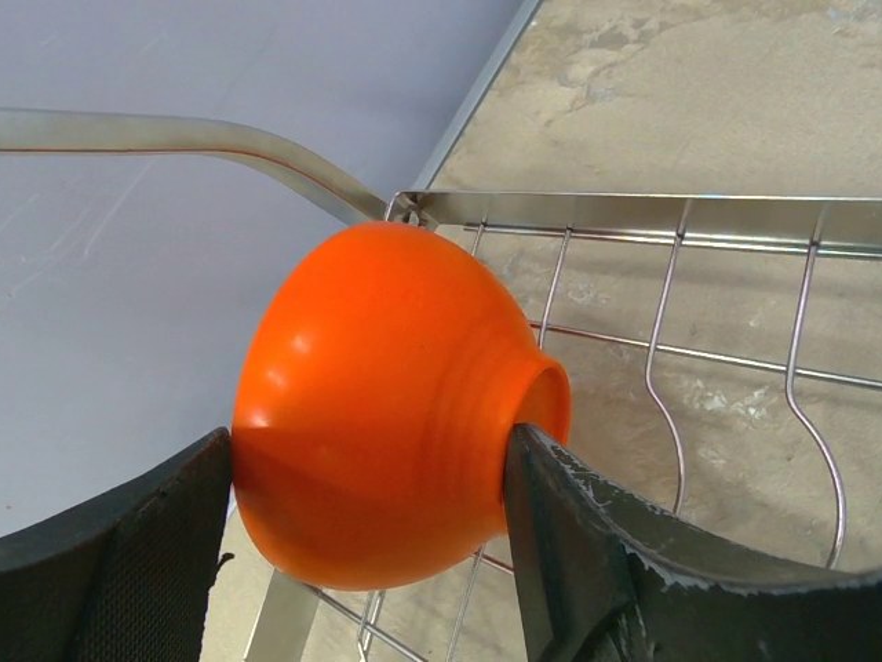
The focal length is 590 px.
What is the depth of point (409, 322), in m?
0.136
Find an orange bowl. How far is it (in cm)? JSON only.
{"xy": [398, 371], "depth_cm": 13.2}
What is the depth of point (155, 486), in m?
0.099
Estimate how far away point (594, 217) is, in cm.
20.0
